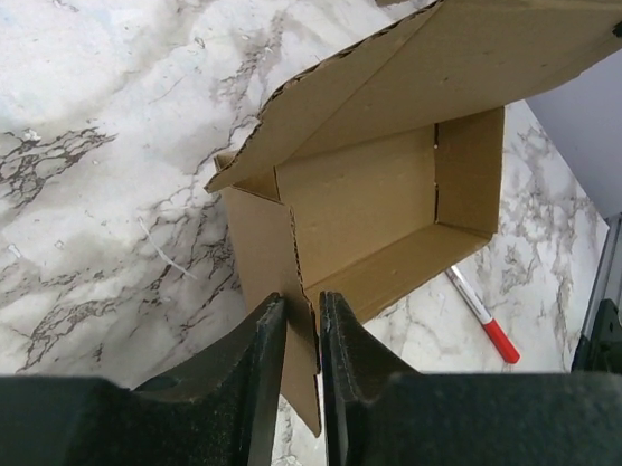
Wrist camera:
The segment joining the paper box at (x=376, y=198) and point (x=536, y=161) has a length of 15.3 inches.
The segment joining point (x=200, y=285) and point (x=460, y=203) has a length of 7.2 inches.
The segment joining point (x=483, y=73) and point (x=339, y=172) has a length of 3.8 inches.
